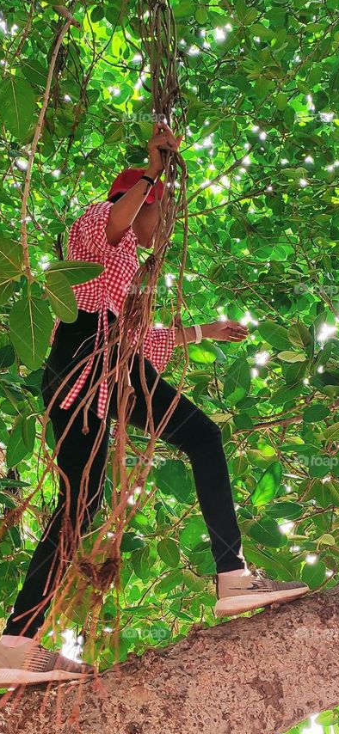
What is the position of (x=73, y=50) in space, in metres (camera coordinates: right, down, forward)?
(-0.28, -0.93, 2.20)

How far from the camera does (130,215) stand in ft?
4.78

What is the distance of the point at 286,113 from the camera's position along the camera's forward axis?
2566mm

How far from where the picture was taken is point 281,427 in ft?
6.97

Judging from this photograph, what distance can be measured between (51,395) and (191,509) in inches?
26.1

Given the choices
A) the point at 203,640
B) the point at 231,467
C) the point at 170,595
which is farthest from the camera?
the point at 170,595

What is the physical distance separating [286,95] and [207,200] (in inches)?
35.5

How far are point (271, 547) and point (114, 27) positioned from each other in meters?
1.66

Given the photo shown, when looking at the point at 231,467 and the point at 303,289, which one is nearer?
the point at 231,467

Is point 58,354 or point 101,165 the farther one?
point 101,165

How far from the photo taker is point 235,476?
2.08 metres

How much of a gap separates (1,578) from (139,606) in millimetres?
701

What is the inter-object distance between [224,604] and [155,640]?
1321mm

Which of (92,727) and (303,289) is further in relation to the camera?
(303,289)

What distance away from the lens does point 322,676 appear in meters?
1.40

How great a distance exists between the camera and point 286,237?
9.00ft

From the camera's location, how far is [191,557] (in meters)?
2.00

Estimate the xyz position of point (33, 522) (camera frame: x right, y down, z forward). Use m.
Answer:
(-0.63, 0.72, 3.36)

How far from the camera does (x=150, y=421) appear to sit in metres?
1.05

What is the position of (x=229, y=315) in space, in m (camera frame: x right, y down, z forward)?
(0.23, -0.20, 2.89)

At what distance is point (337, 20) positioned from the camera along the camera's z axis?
8.11ft

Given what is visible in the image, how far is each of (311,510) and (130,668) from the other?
0.91 m

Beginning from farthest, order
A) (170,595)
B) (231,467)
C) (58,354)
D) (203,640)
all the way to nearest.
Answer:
(170,595) → (231,467) → (58,354) → (203,640)
